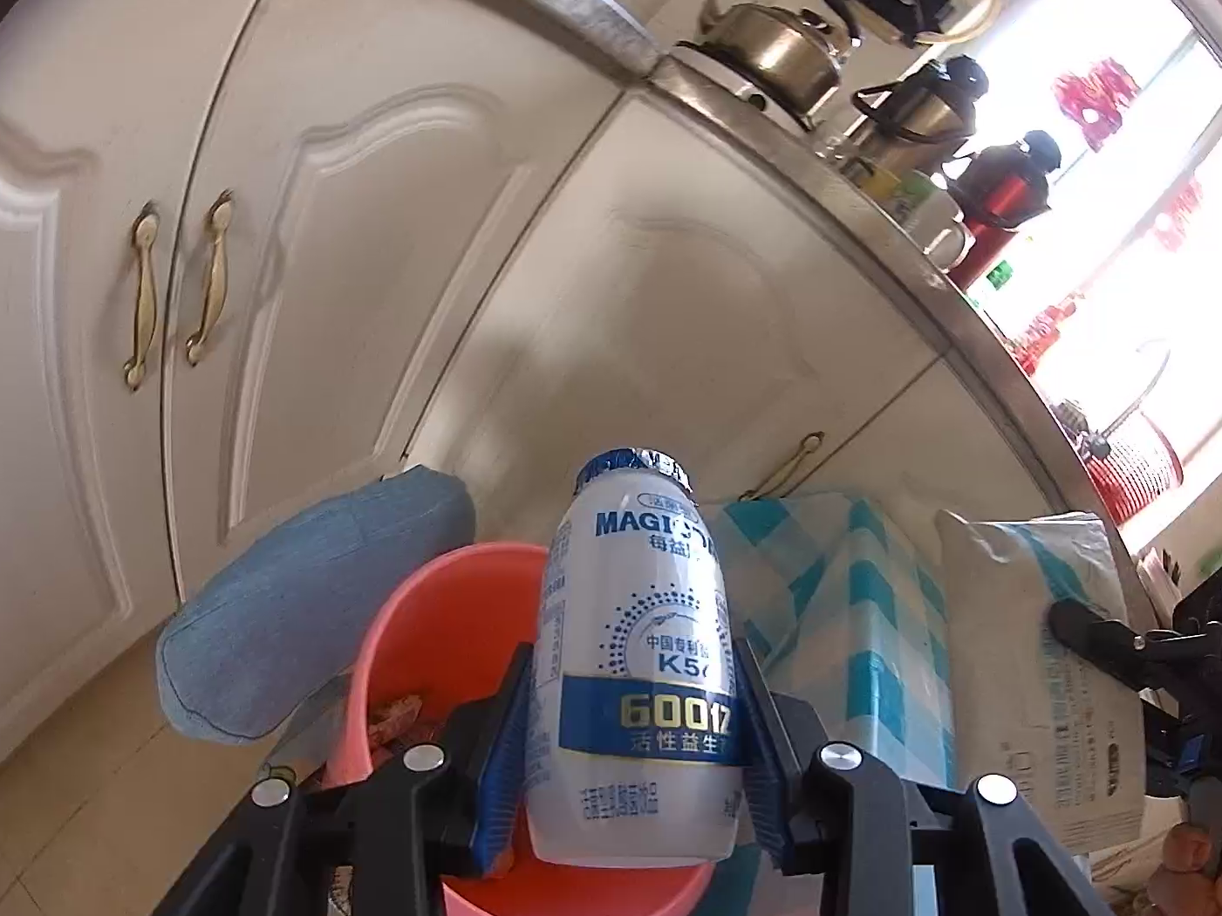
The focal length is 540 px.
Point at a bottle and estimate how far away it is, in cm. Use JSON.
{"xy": [638, 647], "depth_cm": 9.4}
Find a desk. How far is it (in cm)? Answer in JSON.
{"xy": [850, 578], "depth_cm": 39.2}
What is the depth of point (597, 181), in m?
0.484
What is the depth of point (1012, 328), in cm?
86.2
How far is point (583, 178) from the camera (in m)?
0.486
